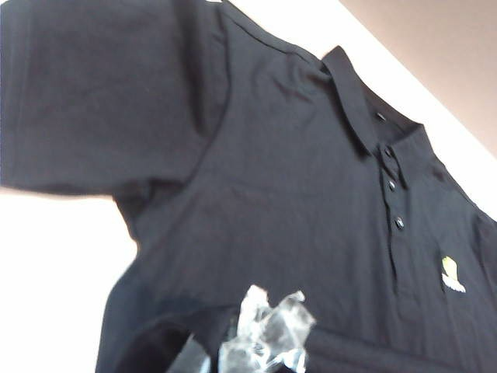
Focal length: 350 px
Operator check: the collar located at (349, 102) left or right of TCP?
A. right
B. left
=> A.
In this picture, how far from the camera is the collar located at (349, 102)?
A. 153.3 cm
B. 310.6 cm
C. 75.6 cm
D. 37.3 cm
=> D.
